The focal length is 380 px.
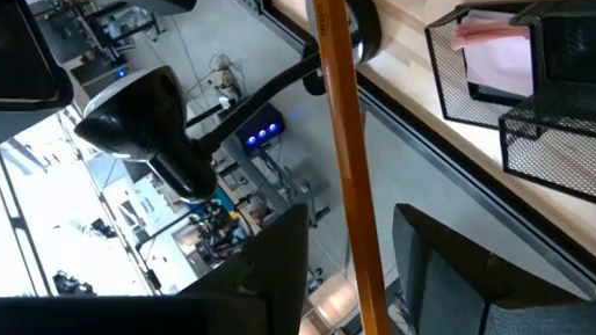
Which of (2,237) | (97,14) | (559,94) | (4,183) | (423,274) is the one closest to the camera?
(423,274)

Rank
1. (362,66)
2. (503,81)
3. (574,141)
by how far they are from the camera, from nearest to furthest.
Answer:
(574,141), (503,81), (362,66)

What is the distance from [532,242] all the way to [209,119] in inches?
181.21

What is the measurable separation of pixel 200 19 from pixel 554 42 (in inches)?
174.17

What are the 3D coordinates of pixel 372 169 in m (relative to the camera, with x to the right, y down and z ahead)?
(0.553, 0.016, 2.736)

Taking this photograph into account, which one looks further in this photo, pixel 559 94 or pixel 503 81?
pixel 503 81

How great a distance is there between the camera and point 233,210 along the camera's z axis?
12.172 feet

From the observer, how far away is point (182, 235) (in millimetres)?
4297

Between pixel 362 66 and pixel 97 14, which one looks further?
pixel 97 14

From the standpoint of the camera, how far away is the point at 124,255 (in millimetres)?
4225

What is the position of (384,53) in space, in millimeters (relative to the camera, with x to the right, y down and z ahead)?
(118, -154, 499)

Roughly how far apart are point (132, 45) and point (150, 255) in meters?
3.331

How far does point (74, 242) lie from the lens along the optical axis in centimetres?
420.7

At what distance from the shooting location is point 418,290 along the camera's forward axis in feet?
0.277

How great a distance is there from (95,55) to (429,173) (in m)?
5.173

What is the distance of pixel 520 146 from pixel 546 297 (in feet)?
0.833

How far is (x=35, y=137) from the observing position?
4629mm

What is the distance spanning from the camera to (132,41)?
5788mm

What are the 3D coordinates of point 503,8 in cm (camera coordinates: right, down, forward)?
(18.1, -14.0, 31.3)

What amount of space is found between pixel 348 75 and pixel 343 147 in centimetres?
1.7

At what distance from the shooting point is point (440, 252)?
73mm

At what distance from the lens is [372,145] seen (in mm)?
2533

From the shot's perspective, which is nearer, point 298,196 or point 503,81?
point 503,81
